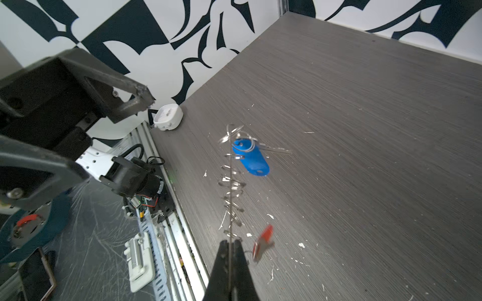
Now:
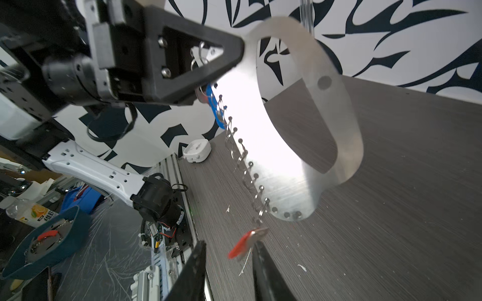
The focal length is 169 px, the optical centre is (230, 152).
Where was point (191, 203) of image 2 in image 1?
[169, 171]
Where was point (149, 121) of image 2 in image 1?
hidden
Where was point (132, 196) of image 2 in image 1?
[102, 177]
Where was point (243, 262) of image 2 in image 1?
[222, 218]
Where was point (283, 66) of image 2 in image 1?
[252, 8]
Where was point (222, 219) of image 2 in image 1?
[200, 183]
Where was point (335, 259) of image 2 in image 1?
[297, 206]
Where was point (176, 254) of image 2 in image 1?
[161, 219]
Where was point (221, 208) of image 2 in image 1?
[199, 173]
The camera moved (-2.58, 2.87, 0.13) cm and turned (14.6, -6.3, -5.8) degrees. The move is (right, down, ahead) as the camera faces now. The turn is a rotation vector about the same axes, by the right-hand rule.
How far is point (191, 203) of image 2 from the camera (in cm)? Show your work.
Same point in image 1: (169, 171)
Lens distortion: small
Without the rotation = (169, 171) rotated by (-14.6, 6.3, 5.8) degrees = (183, 210)
Disparity in x = 183 - 191 = -8 px, too small to triangulate
Depth ≈ 51.2 cm
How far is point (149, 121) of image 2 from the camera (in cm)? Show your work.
Same point in image 1: hidden, so can't triangulate
Depth ≈ 64.0 cm
